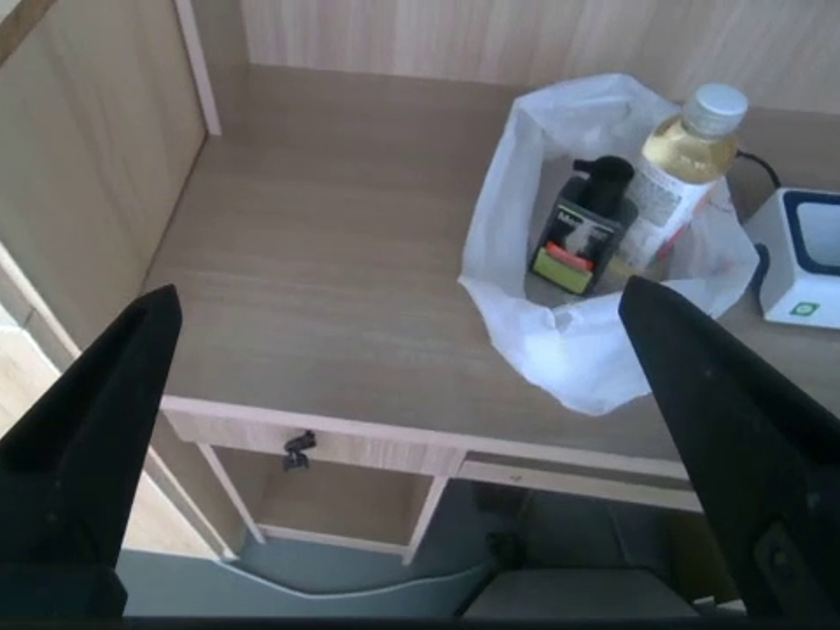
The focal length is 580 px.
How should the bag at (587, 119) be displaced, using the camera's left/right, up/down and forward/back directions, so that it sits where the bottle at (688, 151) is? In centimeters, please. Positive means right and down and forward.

[+3.0, +6.6, -11.6]

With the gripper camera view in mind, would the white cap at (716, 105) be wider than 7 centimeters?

No.

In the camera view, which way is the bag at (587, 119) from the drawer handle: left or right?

right

